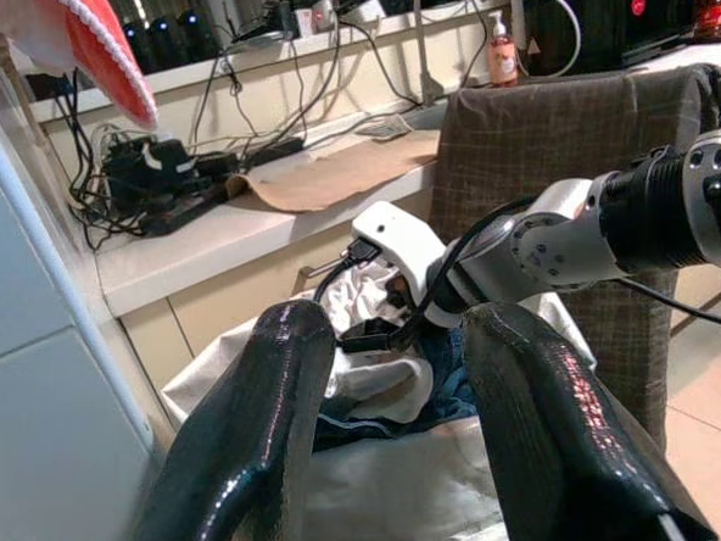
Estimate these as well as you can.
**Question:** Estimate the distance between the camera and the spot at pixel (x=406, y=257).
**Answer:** 36 centimetres

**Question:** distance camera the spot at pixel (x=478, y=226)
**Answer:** 33 centimetres

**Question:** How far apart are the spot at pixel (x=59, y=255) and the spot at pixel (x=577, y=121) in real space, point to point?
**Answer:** 54 centimetres

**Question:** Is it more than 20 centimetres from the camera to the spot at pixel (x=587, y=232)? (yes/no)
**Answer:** yes

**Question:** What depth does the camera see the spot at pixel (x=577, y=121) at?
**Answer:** 56 centimetres

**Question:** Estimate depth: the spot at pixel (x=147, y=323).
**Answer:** 60 centimetres

